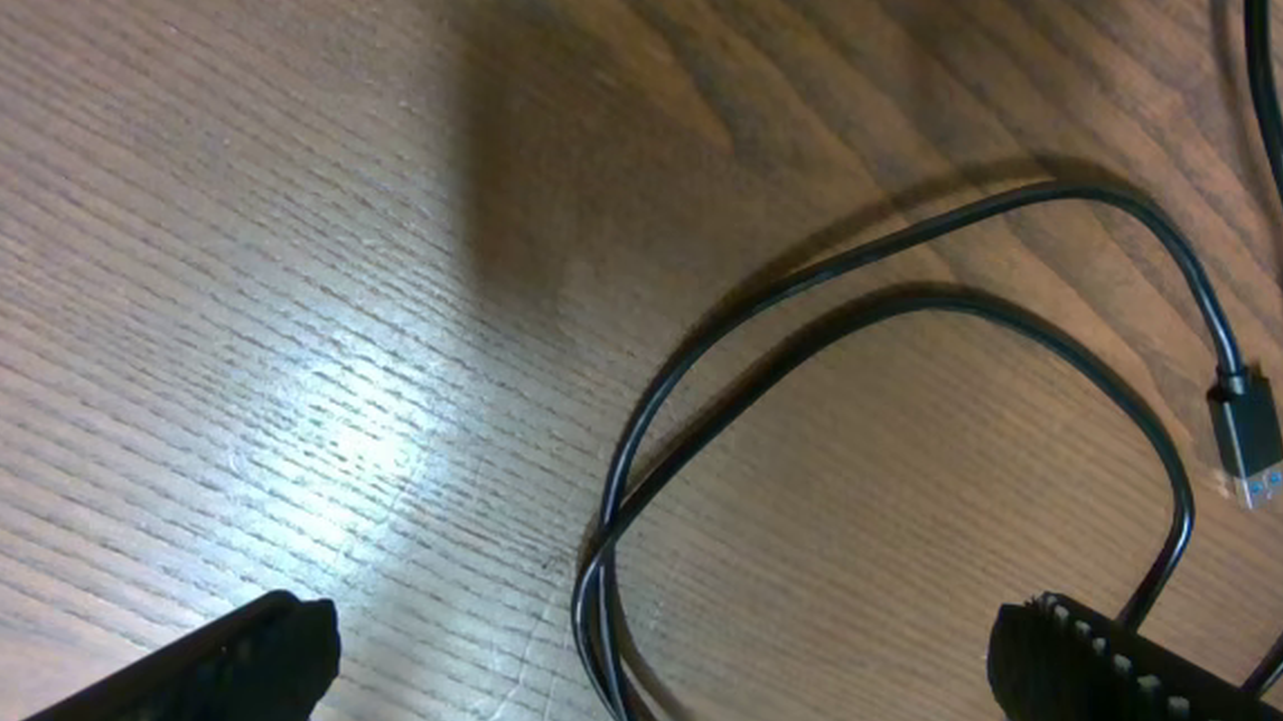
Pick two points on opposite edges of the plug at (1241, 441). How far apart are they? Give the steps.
Real size ≈ 1.7 cm
Edges: (1218, 447), (1279, 432)
Size in pixels = √((1279 - 1218)² + (447 - 432)²) = 63 px
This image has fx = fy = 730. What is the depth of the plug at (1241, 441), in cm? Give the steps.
Depth = focal length × real size / size in pixels = 730 × 1.7 / 63 = 19.7 cm
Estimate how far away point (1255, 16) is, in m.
0.17
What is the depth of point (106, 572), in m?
0.17
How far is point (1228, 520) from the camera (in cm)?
21.8
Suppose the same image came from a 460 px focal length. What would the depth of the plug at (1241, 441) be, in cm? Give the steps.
Depth = focal length × real size / size in pixels = 460 × 1.7 / 63 = 12.4 cm
